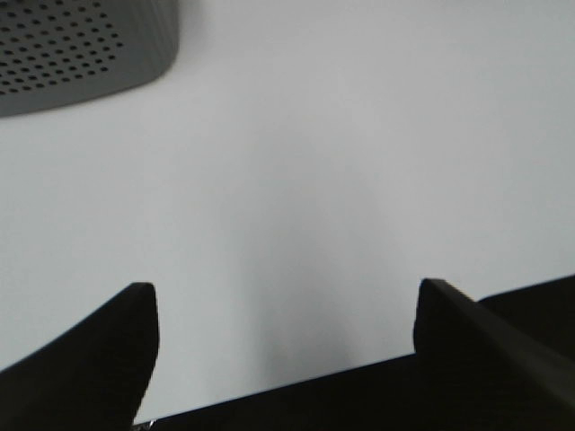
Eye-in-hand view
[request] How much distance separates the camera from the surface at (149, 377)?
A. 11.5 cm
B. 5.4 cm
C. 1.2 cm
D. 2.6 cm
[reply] A. 11.5 cm
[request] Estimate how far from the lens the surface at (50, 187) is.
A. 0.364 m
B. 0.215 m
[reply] A. 0.364 m
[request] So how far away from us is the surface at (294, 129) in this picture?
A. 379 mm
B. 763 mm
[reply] A. 379 mm
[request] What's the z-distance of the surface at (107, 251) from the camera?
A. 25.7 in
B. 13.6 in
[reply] B. 13.6 in
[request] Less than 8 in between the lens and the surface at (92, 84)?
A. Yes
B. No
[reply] B. No
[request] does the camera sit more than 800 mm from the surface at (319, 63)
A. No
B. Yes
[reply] A. No
